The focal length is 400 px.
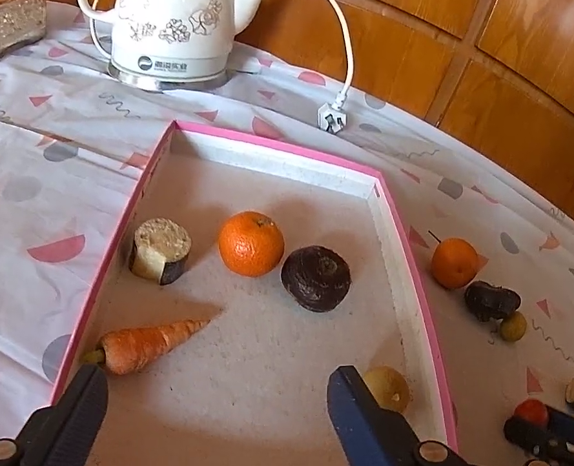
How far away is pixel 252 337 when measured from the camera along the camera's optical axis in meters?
0.213

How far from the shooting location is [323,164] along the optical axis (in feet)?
1.116

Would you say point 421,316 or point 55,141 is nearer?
point 421,316

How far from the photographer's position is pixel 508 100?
1.589 ft

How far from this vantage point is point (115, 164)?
0.295m

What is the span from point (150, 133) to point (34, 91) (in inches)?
6.44

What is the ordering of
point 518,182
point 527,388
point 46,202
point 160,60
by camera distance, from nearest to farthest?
point 46,202 → point 527,388 → point 160,60 → point 518,182

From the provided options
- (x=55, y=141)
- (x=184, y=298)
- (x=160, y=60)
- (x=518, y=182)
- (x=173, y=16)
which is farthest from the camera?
(x=518, y=182)

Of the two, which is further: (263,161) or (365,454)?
(263,161)

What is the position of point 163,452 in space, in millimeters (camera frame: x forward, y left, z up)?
(151, 52, -98)

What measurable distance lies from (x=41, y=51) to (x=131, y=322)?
46.8 centimetres

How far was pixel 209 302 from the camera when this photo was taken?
22.1 centimetres

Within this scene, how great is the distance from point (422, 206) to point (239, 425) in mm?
304

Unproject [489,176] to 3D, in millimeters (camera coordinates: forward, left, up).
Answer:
(506, -288, 83)

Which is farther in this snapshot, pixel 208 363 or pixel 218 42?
pixel 218 42

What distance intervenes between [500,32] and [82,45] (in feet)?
1.905

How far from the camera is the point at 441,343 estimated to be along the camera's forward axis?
10.47 inches

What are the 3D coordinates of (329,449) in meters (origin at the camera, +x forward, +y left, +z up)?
(0.178, -0.025, -0.107)

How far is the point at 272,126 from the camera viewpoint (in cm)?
39.0

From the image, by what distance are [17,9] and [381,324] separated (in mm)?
592

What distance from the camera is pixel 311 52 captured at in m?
0.522

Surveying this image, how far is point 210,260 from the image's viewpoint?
24.5 centimetres

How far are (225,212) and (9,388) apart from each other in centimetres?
18.8
